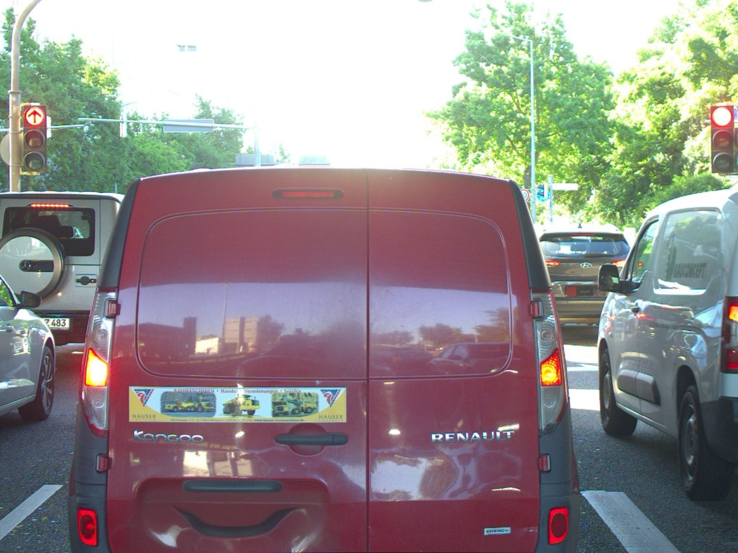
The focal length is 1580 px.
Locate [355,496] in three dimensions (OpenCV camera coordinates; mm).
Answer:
(-42, 703, 5076)

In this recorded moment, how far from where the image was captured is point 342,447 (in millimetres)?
5110

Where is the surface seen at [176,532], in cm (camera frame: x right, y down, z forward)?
(-62, 82, 511)

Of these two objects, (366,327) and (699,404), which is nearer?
(366,327)

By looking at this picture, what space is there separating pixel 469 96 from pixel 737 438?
6663cm

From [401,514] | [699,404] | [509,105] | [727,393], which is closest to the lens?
[401,514]

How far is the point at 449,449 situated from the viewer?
16.7 feet

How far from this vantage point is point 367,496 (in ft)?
16.7

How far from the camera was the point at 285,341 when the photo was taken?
509 centimetres

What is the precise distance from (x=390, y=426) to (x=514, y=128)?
2680 inches

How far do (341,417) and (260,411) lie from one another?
0.26m

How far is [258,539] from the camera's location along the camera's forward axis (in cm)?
508

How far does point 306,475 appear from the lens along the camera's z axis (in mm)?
5059

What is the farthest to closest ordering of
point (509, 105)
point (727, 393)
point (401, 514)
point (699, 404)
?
point (509, 105) > point (699, 404) > point (727, 393) > point (401, 514)

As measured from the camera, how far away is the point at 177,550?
508 cm

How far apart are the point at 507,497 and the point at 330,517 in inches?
22.7

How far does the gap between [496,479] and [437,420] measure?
276mm

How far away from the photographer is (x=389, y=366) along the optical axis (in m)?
5.06

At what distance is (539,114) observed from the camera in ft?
240

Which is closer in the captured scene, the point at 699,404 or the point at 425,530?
the point at 425,530

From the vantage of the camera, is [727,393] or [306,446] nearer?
[306,446]

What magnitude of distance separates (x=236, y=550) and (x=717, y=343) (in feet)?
14.3

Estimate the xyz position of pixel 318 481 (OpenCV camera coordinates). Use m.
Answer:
(-0.16, 0.65, 5.07)
